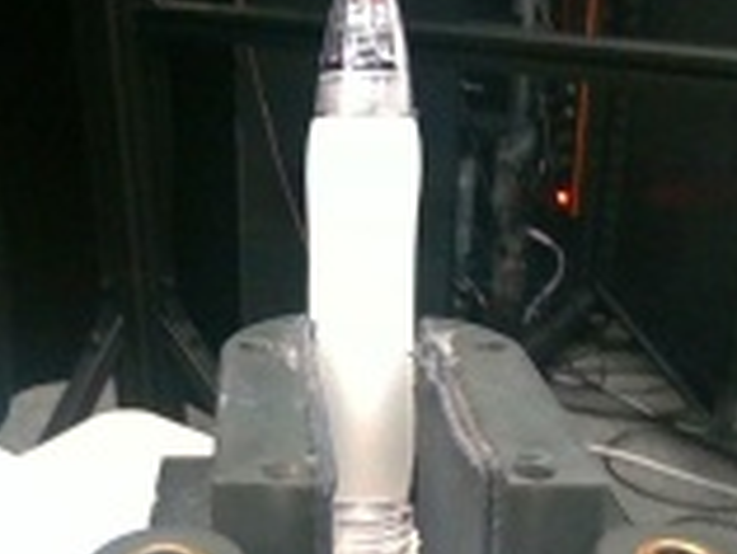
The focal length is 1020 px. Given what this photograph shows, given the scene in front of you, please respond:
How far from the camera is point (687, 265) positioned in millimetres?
1612

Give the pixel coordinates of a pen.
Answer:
[363,227]

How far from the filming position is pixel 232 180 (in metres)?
1.439

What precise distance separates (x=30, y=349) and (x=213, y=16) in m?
0.591

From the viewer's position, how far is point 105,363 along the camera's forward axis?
1379 millimetres

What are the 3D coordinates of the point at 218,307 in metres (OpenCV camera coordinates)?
(-0.228, 0.047, 1.525)

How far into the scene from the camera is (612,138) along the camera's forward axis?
1.880 meters

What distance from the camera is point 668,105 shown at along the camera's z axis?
5.503 feet

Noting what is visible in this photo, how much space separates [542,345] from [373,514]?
1.724 m

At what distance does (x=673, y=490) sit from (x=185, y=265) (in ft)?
2.621

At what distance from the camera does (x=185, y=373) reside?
143.1cm

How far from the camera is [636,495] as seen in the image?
1535 millimetres

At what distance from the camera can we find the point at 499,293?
1745 millimetres

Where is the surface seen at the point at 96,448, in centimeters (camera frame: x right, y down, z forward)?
(-14.7, 9.2, 53.5)

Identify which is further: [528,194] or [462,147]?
[528,194]

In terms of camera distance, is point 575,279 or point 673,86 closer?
point 673,86

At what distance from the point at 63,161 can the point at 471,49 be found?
2.131ft

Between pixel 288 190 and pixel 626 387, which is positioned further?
pixel 626 387
